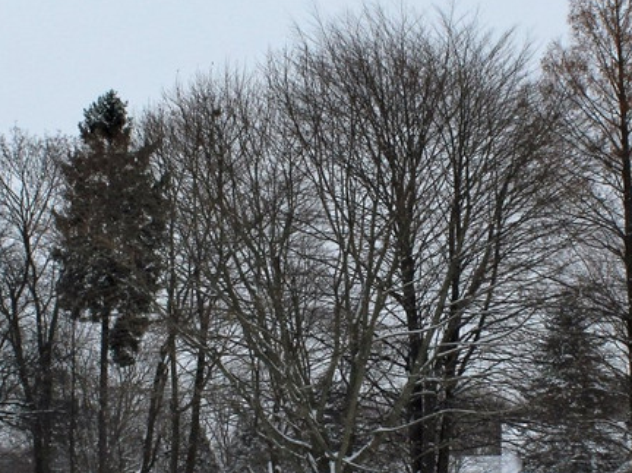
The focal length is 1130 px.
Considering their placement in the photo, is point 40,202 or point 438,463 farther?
point 40,202

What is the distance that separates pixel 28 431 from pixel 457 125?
2659cm

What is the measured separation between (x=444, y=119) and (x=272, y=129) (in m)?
4.32

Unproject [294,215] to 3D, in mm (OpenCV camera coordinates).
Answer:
(-517, -502, 28199)

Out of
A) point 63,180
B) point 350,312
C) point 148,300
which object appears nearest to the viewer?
point 350,312

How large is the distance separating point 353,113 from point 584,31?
5990mm

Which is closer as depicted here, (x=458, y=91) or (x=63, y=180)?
(x=458, y=91)

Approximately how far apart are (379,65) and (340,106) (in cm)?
143

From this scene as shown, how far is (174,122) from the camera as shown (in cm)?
2963

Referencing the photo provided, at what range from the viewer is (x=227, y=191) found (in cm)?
2901

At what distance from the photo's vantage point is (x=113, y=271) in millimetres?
38837

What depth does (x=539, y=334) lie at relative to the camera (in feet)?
90.7

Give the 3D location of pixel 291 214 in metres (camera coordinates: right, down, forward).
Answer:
(-0.58, -0.53, 27.80)

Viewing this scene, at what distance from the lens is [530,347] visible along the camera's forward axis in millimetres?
27735

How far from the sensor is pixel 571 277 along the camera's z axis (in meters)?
27.8

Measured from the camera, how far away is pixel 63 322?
4987 cm

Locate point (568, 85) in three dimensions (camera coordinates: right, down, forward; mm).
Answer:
(6192, -3685, 27668)

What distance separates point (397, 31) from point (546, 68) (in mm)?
3929

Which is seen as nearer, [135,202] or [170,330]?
[170,330]

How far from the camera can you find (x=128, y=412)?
52123 millimetres

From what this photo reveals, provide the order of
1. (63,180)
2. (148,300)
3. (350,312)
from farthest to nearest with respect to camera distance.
(63,180)
(148,300)
(350,312)

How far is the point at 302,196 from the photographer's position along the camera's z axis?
28.6 meters

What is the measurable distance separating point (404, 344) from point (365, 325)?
2842 millimetres
